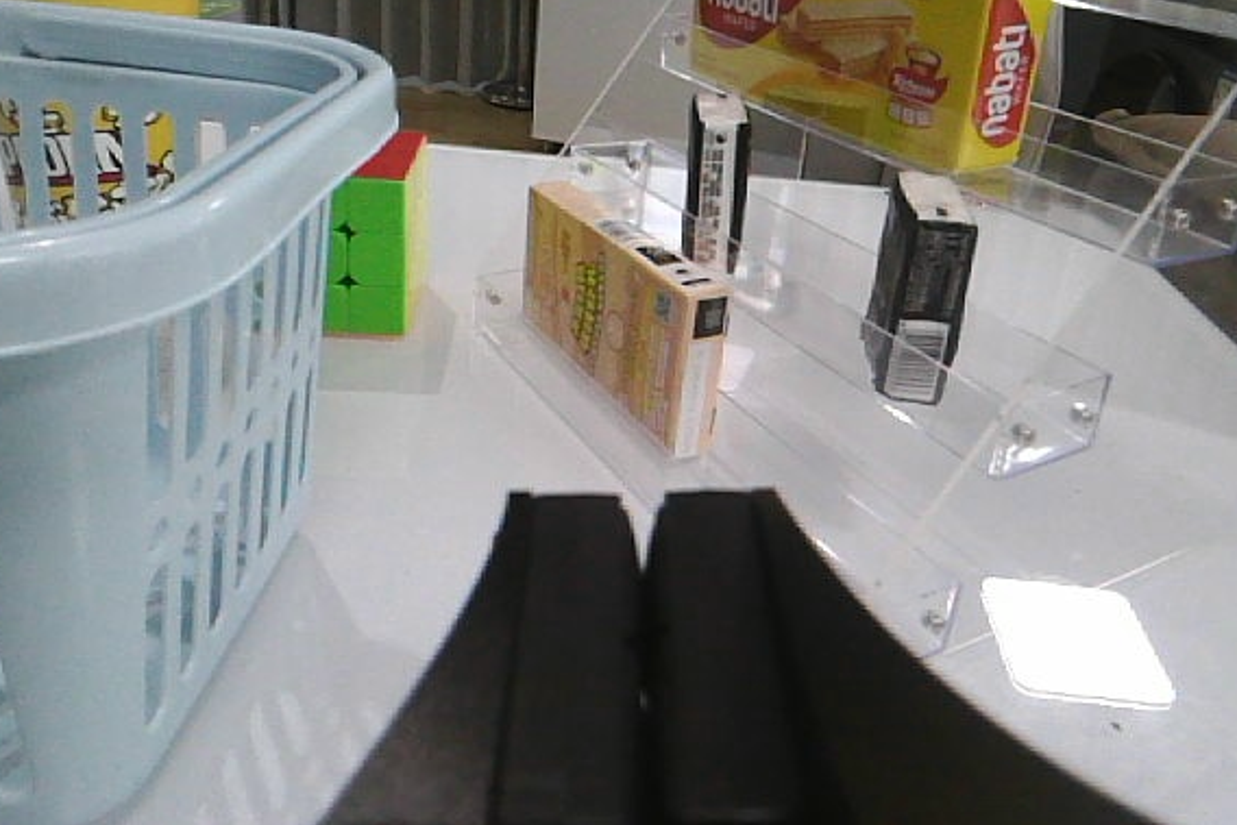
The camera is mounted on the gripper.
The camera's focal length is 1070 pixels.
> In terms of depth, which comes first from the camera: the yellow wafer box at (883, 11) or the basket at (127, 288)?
The basket.
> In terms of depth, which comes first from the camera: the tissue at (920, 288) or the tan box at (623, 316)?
The tissue.
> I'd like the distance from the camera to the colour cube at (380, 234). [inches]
21.8 inches.
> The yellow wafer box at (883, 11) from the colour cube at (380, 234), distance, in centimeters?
27.0 centimeters.
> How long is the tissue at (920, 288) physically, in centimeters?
8.4 centimeters.
